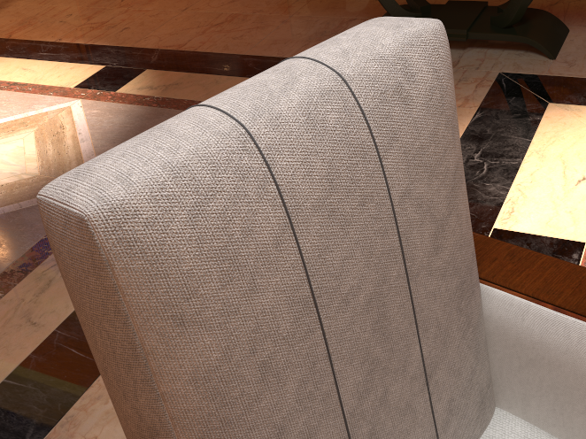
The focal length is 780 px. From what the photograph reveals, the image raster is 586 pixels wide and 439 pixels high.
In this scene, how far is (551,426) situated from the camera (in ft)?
3.82

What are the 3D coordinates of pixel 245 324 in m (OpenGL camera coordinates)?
(-0.05, -0.11, -0.80)

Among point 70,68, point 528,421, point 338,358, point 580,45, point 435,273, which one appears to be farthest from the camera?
point 70,68

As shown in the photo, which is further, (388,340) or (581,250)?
(581,250)

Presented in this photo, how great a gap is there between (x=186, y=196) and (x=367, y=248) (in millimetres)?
249

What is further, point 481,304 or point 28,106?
point 28,106

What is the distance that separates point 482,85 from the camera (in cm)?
297

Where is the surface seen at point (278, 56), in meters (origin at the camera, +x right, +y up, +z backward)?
(-0.07, 0.73, -3.47)

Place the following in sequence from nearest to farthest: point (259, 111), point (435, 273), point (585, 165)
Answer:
1. point (259, 111)
2. point (435, 273)
3. point (585, 165)

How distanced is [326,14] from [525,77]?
1.21 metres

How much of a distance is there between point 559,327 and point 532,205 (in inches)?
50.3

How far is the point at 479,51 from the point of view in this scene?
3.24m

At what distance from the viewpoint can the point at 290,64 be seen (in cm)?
89

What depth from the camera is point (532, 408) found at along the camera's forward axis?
3.85 feet

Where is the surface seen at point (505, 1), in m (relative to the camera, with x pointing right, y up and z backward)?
(1.00, 1.03, -3.69)

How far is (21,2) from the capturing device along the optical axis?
472cm

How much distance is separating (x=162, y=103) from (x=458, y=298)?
7.67 ft

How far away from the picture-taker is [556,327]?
1068 millimetres

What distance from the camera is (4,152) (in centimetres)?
299

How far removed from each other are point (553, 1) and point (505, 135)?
1310 millimetres

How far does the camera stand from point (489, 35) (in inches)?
124

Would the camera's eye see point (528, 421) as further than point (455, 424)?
Yes

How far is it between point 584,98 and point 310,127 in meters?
2.23
